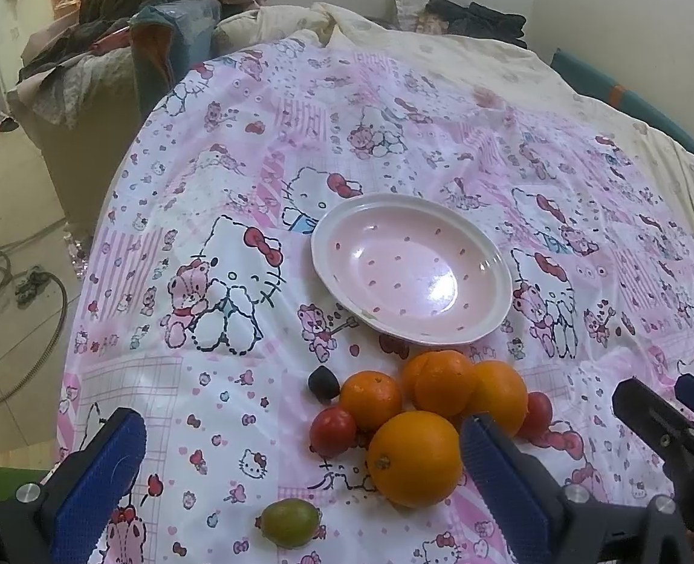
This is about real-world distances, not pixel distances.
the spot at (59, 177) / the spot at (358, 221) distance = 800 millimetres.
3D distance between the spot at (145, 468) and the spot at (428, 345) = 218 millimetres.
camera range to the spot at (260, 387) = 243 millimetres.
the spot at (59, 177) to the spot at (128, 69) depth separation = 148 millimetres.
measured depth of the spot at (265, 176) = 410 millimetres.
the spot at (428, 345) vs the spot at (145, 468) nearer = The spot at (145, 468).
